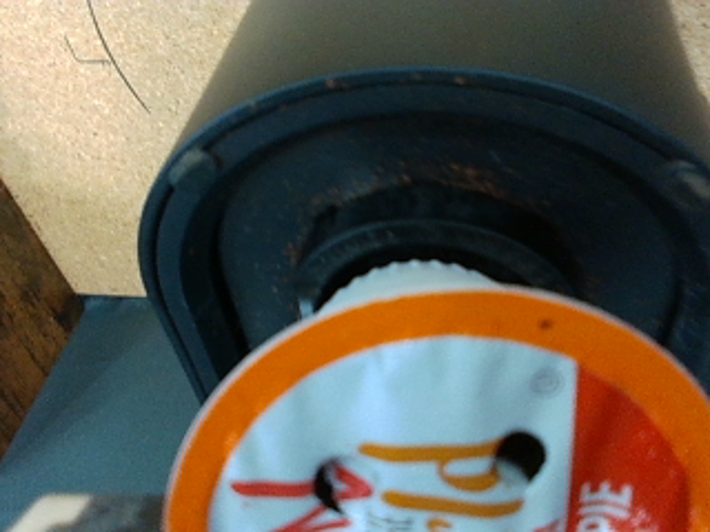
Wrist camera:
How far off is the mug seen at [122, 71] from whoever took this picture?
not in view
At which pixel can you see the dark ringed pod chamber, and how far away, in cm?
[267, 200], 13.1 centimetres
